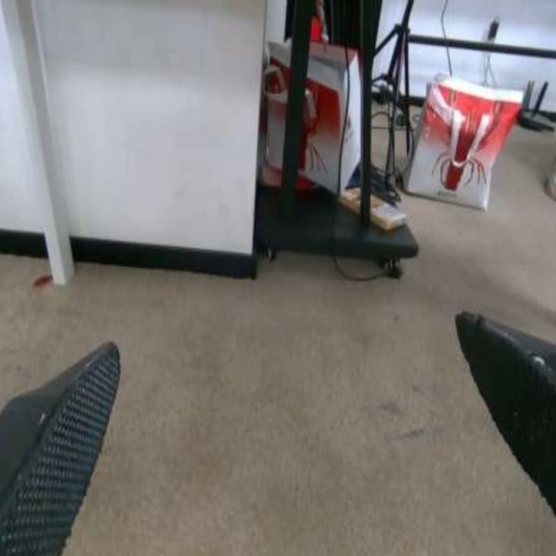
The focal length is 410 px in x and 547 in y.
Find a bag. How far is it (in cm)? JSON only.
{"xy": [467, 118], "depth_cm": 133.7}
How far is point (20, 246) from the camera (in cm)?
95.9
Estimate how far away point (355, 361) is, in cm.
80.0
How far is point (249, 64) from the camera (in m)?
0.794
